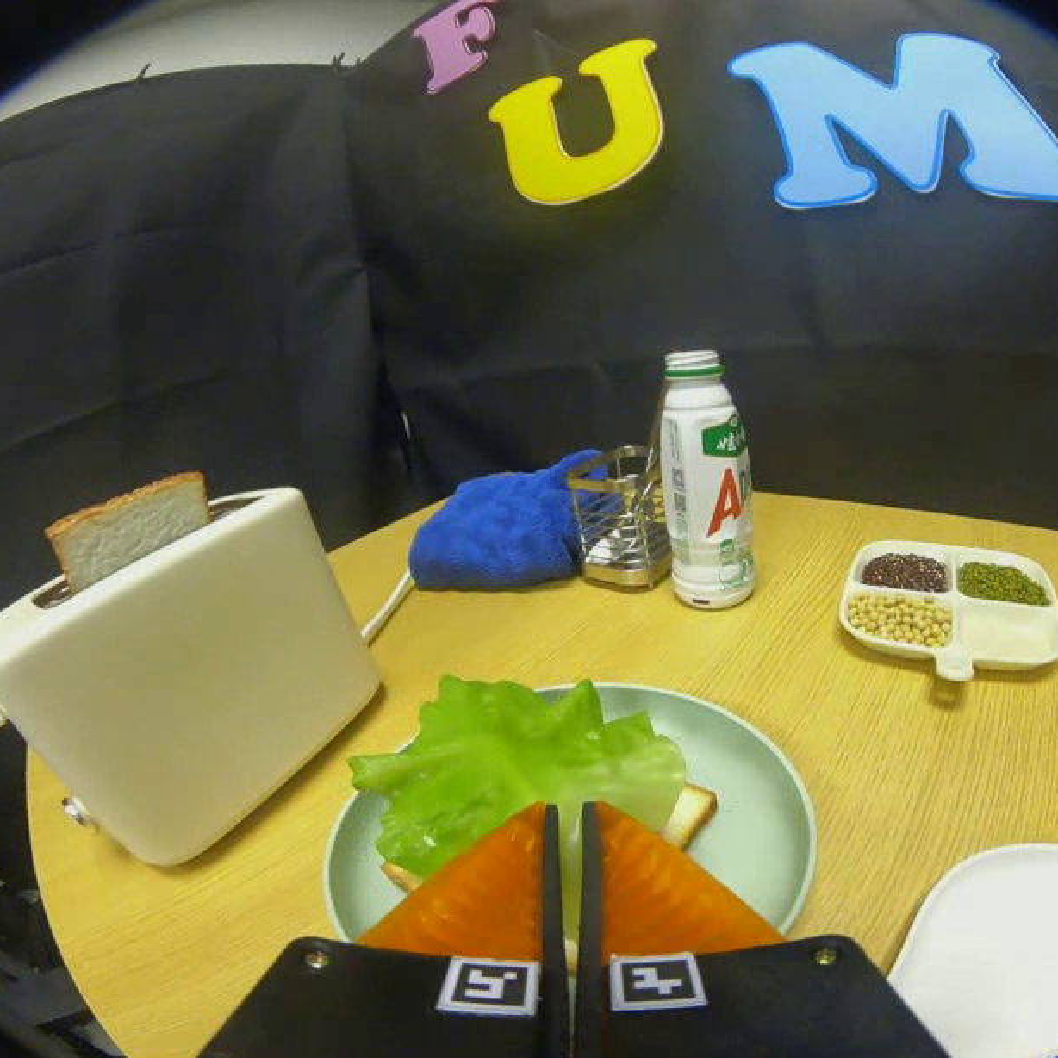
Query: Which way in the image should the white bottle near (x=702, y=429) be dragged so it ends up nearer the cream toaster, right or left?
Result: left
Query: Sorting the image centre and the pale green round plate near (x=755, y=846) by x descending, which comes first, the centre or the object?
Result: the object
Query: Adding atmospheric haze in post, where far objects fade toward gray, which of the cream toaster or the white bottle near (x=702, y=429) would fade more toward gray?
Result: the white bottle
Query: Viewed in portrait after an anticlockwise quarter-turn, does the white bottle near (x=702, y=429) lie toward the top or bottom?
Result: top
